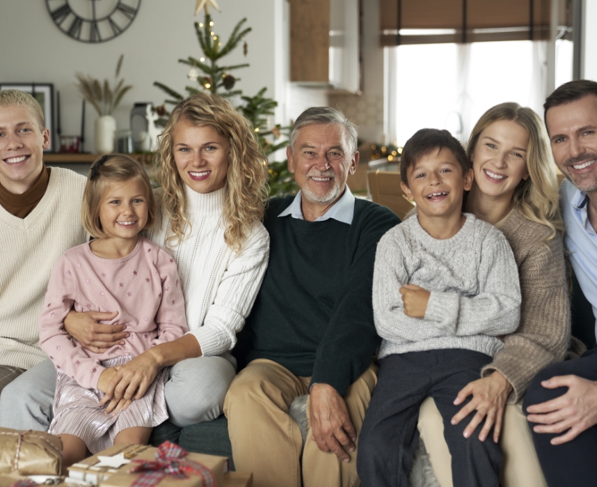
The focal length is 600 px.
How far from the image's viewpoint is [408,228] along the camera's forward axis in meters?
1.80

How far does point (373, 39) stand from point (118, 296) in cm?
700

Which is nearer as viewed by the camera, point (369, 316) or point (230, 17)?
point (369, 316)

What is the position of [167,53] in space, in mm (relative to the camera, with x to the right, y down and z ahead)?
(-1060, -1530, 4844)

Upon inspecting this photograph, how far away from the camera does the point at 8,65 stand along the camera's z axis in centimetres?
491

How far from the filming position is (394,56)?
8.02 metres

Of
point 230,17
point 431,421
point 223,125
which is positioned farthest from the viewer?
point 230,17

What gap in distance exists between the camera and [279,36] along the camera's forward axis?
496 cm

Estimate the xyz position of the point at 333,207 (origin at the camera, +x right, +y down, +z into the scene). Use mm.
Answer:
(118, -121, 2012)

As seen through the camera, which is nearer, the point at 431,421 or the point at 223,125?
the point at 431,421

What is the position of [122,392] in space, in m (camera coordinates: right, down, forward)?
(-0.48, 0.41, 1.64)

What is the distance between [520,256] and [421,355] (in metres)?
0.44

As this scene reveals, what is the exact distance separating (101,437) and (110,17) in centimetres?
410

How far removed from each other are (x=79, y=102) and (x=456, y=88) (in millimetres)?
5068

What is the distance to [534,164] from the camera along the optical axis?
5.97 feet

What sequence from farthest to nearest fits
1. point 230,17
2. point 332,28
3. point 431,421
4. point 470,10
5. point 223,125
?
1. point 470,10
2. point 332,28
3. point 230,17
4. point 223,125
5. point 431,421

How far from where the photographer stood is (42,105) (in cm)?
482

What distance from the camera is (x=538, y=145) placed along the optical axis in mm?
1826

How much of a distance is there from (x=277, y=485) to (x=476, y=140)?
3.93 ft

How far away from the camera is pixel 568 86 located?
5.88 feet

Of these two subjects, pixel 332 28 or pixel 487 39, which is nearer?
pixel 332 28

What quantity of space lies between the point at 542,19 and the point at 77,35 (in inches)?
226

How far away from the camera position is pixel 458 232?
175cm
